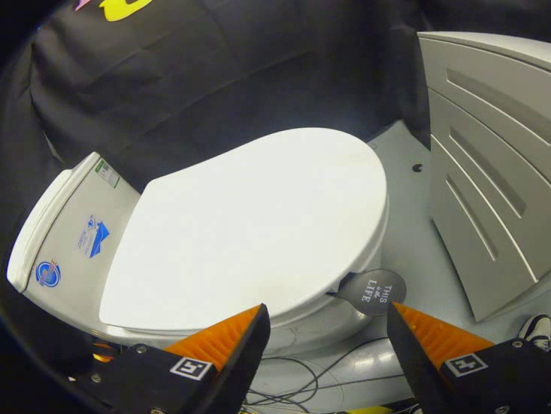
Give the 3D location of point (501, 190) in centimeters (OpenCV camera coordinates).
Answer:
(26.8, -2.3, 20.3)

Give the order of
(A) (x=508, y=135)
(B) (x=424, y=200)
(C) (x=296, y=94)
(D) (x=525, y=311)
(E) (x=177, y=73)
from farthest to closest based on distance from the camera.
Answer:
1. (C) (x=296, y=94)
2. (E) (x=177, y=73)
3. (B) (x=424, y=200)
4. (D) (x=525, y=311)
5. (A) (x=508, y=135)

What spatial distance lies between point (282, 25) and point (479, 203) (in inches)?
36.05

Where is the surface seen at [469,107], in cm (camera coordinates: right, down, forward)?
(23.8, -15.2, 21.7)

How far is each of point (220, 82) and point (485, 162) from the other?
0.899m

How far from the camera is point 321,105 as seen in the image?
0.947 meters

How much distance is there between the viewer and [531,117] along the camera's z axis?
4.28 inches

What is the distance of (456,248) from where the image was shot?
40.9 cm

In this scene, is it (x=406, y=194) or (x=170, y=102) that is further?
(x=170, y=102)

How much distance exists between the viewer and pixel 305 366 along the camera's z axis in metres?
0.455

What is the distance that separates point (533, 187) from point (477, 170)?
126 mm

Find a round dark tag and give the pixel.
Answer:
(374, 291)

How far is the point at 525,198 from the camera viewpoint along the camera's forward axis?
0.155m

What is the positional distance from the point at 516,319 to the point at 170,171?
1356 millimetres

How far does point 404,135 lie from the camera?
92.5cm

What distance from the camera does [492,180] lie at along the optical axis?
219 millimetres

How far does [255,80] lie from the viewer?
2.722ft

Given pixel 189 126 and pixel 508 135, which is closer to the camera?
pixel 508 135

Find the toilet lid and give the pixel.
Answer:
[249,223]
